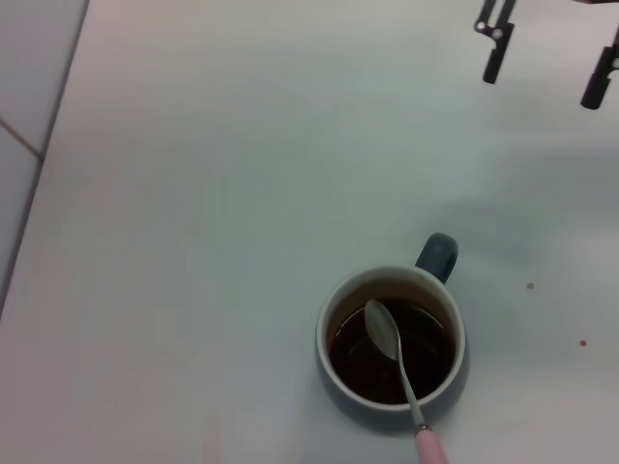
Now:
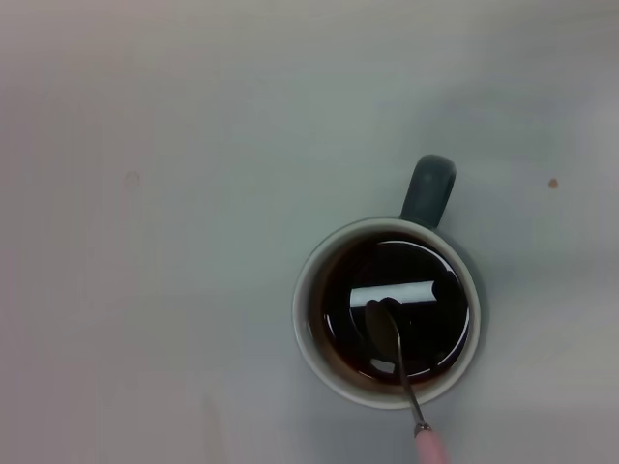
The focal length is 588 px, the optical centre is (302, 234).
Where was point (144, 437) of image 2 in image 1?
[148, 442]
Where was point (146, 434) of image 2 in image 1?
[151, 440]
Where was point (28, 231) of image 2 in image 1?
[94, 250]
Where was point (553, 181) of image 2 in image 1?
[531, 284]
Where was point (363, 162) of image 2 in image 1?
[383, 244]
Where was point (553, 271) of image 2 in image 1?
[524, 355]
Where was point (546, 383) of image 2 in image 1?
[508, 448]
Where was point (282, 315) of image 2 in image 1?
[294, 354]
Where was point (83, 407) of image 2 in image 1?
[100, 406]
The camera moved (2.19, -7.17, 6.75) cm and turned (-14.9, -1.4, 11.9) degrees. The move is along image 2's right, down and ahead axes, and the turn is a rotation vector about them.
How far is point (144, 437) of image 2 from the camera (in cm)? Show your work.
In image 1: (148, 442)
Lens distortion: small
With the camera's turn undone = (148, 442) rotated by (14.9, 1.4, -11.9) degrees = (200, 305)
Parallax in y = 305 - 437 = -132 px
Pixels from centre = 305 - 234 = 71 px
Depth = (focal length * move down - pixels from centre * move ahead) / parallax = (588 * (-7.17) - 71 * 6.75) / (-132) = (-4215.96 - 479.25) / (-132) = -4695.21 / (-132) = 35.6 cm
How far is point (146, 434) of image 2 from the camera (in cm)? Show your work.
In image 1: (151, 440)
Lens distortion: small
With the camera's turn undone = (151, 440) rotated by (14.9, 1.4, -11.9) degrees = (202, 303)
Parallax in y = 303 - 434 = -131 px
Pixels from centre = 303 - 234 = 69 px
Depth = (focal length * move down - pixels from centre * move ahead) / parallax = (588 * (-7.17) - 69 * 6.75) / (-131) = (-4215.96 - 465.75) / (-131) = -4681.71 / (-131) = 35.7 cm
